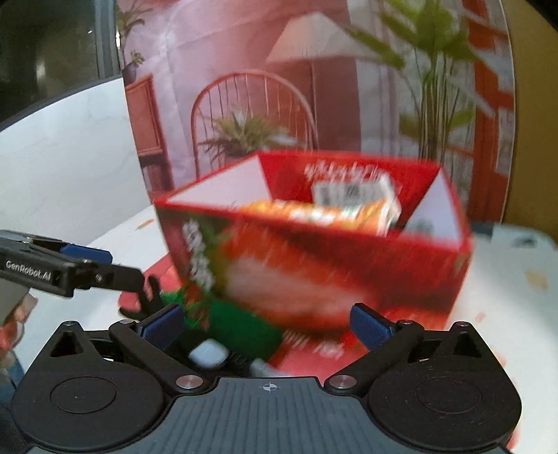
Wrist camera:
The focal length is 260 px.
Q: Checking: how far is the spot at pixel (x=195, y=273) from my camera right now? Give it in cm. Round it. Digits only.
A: 29
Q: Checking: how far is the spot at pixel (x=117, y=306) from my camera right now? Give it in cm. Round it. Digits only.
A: 32
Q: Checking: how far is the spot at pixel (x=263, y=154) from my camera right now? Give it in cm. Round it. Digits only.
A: 42
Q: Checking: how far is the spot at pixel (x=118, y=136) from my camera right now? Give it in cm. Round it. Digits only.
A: 97
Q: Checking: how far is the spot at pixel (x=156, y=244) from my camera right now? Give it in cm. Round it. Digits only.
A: 46
